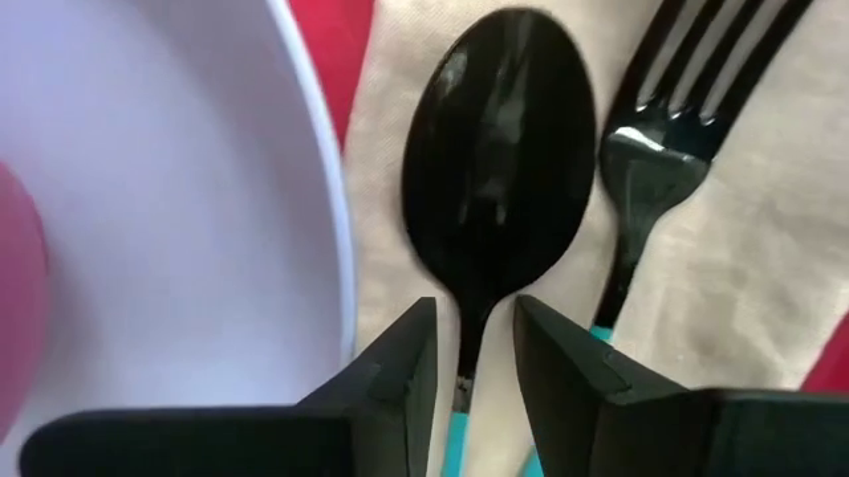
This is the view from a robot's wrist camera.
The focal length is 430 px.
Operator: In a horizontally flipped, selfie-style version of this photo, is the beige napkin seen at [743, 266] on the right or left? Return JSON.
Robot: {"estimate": "left"}
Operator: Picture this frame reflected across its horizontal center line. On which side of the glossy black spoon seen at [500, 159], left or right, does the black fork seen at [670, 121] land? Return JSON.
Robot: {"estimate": "right"}
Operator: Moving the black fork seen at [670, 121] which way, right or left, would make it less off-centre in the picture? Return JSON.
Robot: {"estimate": "left"}
